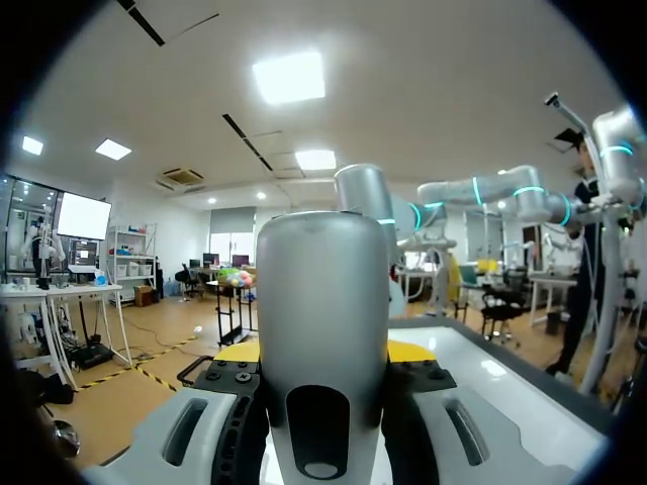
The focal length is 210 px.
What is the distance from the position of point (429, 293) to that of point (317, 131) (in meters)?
3.79

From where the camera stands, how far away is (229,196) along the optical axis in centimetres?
457.3

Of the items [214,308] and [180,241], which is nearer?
[214,308]

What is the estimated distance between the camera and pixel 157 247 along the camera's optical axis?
149.51 inches

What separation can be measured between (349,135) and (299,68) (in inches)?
54.28

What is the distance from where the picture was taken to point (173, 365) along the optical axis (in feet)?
4.54

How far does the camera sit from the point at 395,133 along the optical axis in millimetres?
2429

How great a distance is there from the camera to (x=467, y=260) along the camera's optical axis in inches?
169.79

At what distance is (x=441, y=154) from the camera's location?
2.75 meters

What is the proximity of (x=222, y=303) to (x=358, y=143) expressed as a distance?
3.94 m

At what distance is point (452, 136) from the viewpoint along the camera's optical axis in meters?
2.24

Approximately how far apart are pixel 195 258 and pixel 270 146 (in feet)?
12.91

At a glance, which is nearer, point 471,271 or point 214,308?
point 471,271

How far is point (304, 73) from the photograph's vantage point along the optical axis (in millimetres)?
1369

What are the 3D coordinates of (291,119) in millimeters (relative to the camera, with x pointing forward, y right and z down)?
(2175, -435, -1546)

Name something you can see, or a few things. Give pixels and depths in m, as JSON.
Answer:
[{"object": "probe", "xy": [321, 304], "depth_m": 0.068}]

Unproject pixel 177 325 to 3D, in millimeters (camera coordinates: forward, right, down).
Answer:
(2413, -2201, 1107)
